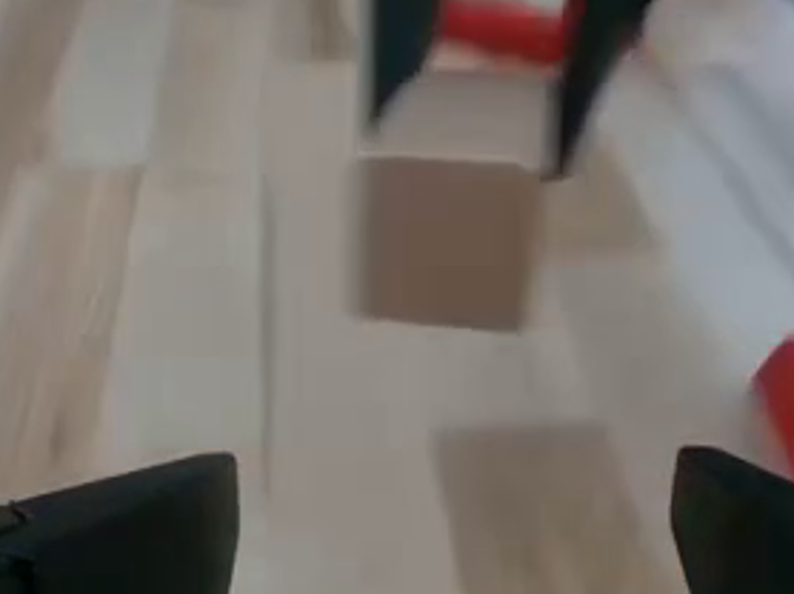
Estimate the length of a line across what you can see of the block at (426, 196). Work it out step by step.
Real span ≈ 2.9 cm
Edge pixels: (355, 193), (540, 202)
Span in pixels = √((540 − 355)² + (202 − 193)²) = 185 px
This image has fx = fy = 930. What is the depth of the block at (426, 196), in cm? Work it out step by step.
Distance from the camera = focal length × real span / span in pixels = 930 × 2.9 / 185 = 14.6 cm
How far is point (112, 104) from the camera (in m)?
0.383
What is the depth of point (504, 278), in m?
0.150
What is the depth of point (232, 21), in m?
0.449
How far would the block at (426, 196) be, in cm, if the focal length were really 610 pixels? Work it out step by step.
Distance from the camera = focal length × real span / span in pixels = 610 × 2.9 / 185 = 9.6 cm
